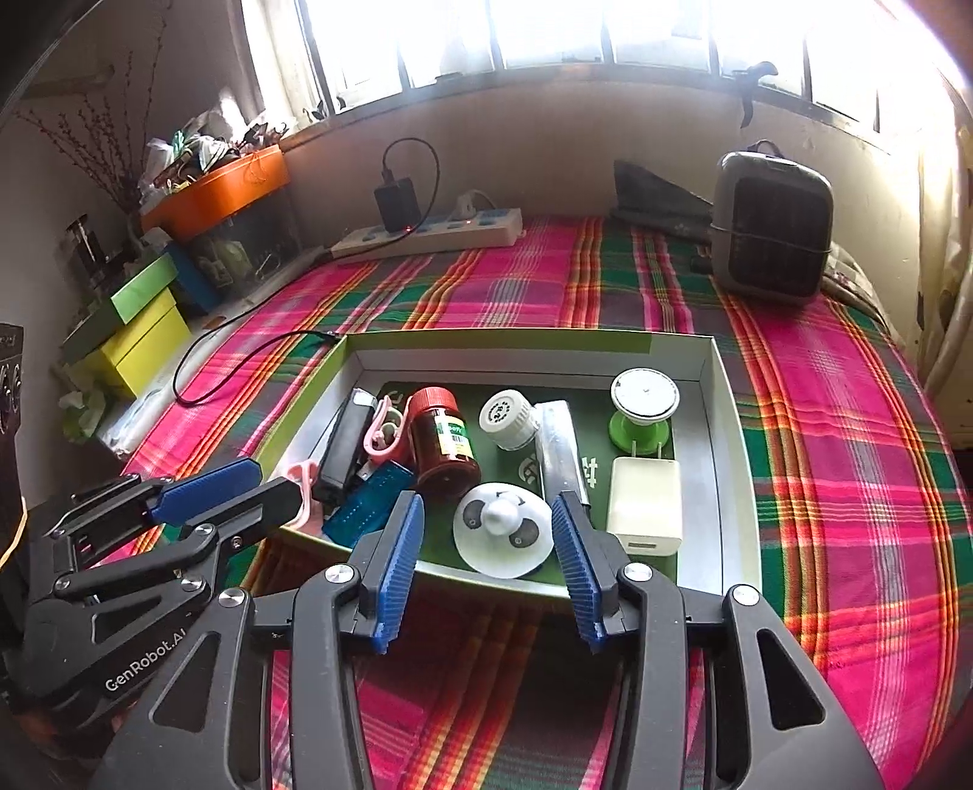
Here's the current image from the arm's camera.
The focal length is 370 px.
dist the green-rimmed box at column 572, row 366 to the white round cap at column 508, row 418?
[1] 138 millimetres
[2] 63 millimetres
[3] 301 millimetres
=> 2
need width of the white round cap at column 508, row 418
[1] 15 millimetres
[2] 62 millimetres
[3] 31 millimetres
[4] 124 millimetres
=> 3
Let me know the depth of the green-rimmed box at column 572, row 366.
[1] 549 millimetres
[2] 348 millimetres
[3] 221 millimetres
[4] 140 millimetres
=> 3
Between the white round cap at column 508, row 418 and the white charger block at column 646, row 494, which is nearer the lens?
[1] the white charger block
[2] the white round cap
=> 1
